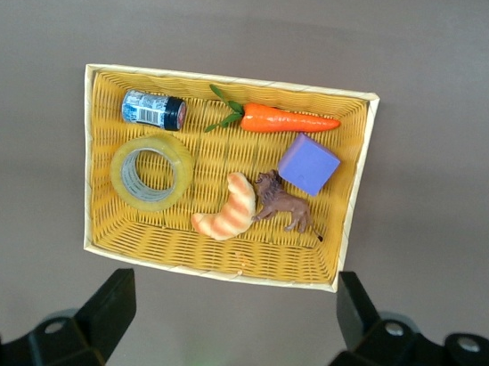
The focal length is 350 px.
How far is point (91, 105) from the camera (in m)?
0.466
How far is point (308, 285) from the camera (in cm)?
50.2
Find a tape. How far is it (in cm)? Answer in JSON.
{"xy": [142, 197], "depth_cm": 52.0}
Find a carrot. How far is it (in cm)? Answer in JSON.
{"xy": [256, 117], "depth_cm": 48.3}
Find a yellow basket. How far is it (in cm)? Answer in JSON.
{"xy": [266, 255], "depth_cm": 54.1}
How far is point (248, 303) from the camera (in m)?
0.591
